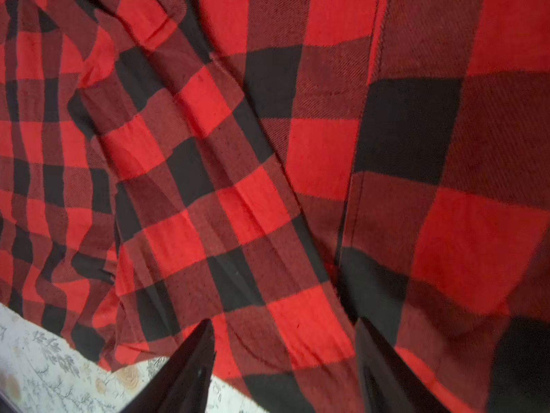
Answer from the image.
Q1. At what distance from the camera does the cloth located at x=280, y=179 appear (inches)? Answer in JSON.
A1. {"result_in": 5.4}

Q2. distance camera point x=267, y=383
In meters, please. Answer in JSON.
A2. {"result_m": 0.148}

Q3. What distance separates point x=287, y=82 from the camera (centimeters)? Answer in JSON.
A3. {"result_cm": 12.7}

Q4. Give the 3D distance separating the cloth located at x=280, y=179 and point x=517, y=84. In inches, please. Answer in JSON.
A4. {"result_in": 4.2}

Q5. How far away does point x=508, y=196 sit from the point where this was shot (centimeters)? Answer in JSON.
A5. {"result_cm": 8.8}

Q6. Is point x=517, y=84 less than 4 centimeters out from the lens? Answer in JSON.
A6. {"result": false}

